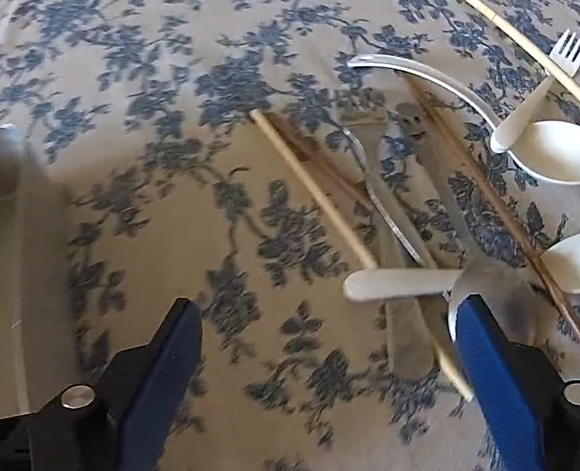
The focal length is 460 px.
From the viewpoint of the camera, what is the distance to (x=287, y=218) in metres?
0.23

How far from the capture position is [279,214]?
0.23 metres

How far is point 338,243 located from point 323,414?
3.24 inches

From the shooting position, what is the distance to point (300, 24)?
0.31m

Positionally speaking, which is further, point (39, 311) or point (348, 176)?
point (348, 176)

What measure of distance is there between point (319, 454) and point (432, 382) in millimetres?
57

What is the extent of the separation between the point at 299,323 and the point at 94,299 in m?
0.10

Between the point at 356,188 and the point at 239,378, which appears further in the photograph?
the point at 356,188

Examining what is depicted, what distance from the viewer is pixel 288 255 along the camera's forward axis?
22.0 centimetres

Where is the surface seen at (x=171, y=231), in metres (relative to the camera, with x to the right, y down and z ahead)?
(-0.060, -0.001, 0.229)

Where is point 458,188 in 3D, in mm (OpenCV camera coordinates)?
(91, -24, 234)

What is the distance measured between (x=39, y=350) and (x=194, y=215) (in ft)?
0.35

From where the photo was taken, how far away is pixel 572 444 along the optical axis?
64mm

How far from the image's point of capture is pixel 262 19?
314 mm

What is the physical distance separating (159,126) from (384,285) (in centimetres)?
16.3

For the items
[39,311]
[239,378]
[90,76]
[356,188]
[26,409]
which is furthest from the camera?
[90,76]

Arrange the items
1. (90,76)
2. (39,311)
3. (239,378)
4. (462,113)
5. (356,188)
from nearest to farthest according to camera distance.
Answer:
(39,311) → (239,378) → (356,188) → (462,113) → (90,76)

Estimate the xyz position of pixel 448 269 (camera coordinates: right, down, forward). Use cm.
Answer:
(7.3, 1.7, 20.3)

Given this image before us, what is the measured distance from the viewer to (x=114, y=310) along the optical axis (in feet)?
0.68

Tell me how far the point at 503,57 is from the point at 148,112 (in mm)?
248

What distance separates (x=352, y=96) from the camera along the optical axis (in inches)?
10.67

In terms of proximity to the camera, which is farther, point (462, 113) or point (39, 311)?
point (462, 113)

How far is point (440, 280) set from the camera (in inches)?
7.93
